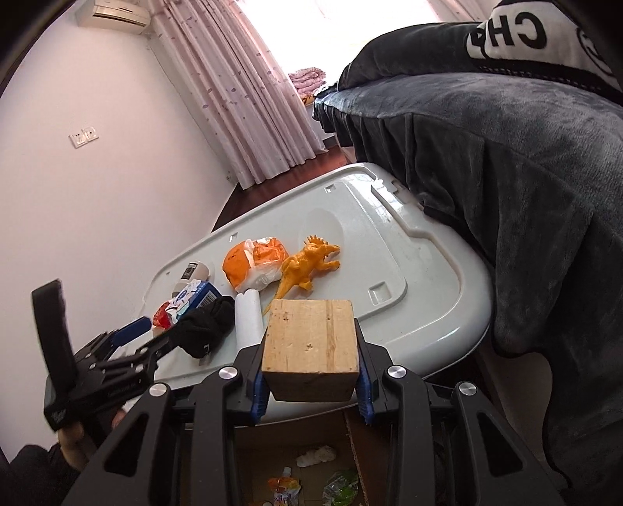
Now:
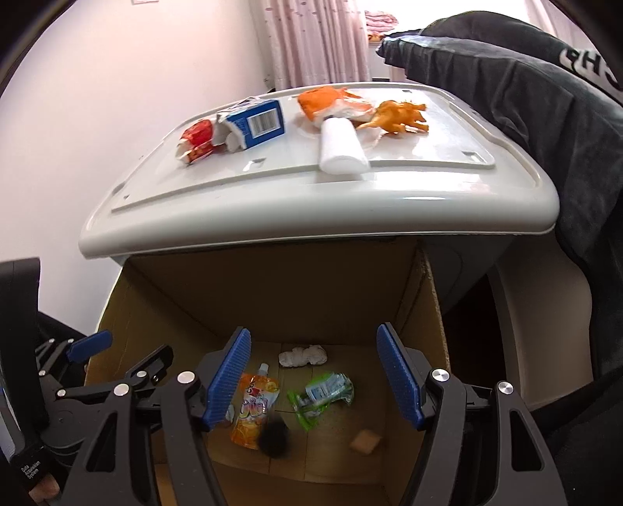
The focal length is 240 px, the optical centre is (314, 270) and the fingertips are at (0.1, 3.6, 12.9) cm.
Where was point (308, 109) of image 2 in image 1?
[231, 282]
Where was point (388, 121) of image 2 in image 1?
[294, 281]
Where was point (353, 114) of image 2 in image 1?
[266, 279]
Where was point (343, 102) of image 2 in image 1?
[255, 270]
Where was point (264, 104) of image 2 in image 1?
[200, 291]
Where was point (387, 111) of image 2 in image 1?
[288, 272]
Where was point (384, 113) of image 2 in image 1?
[287, 275]
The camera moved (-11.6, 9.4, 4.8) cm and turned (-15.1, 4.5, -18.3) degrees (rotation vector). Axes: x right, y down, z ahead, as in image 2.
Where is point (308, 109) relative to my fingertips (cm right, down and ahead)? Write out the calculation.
Same point in image 1: (231, 282)
Lens distortion: significant, but it mostly cancels in the depth
Corrected for the turn = (231, 282) rotated by (15.1, -4.5, 18.3) degrees = (217, 186)
Parallax in x = 217 - 308 = -91 px
Pixels from centre = 217 - 314 = -97 px
Depth = (focal length * move right - pixels from centre * move ahead) / parallax = (240 * (-11.6) - (-97) * 4.8) / (-91) = (-2784 - (-465.6)) / (-91) = -2318.4 / (-91) = 25.5 cm
Right of the camera: about -0.8 cm
Down from the camera: about -20.5 cm
From the fingertips = (right, down, depth) - fingertips = (-0.8, -20.5, 25.5) - (0.1, 3.6, 12.9) = (-0.9, -24.1, 12.6) cm
Would closing now pinch that exact spot? no
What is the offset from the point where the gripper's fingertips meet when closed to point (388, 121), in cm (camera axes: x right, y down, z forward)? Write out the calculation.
Same point in image 1: (294, 281)
Lens distortion: too large to triangulate
Estimated depth: about 21.2 cm
Right of the camera: about 7.9 cm
Down from the camera: about -16.0 cm
From the fingertips = (right, down, depth) - fingertips = (7.9, -16.0, 21.2) - (0.1, 3.6, 12.9) = (7.8, -19.6, 8.3) cm
Would closing now pinch that exact spot? no
